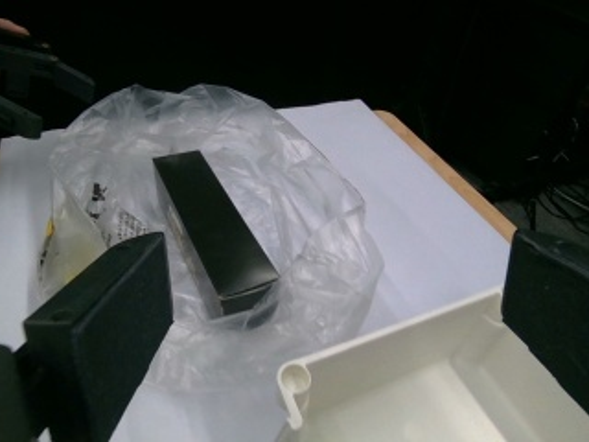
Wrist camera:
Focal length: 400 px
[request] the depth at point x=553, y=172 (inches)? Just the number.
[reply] 67.2
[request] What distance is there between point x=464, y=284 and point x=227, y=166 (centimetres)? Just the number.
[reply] 28.9
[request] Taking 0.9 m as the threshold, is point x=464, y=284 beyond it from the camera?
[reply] no
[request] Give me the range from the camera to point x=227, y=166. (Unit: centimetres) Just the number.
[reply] 47.0
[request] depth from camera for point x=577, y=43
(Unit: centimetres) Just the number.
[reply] 128.1
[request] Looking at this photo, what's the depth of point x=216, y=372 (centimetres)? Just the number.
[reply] 26.5
